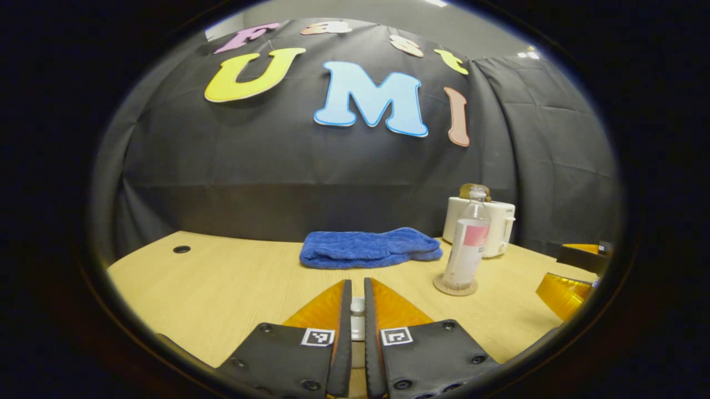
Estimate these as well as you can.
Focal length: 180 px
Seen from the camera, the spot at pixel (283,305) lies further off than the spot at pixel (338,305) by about 11 centimetres.
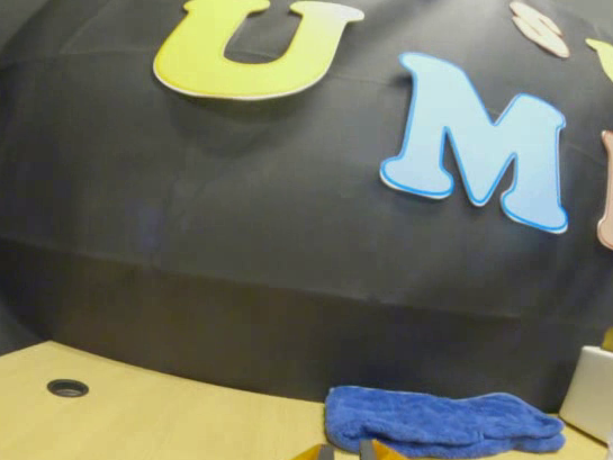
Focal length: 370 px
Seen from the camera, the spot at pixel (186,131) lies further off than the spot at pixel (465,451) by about 21 centimetres.
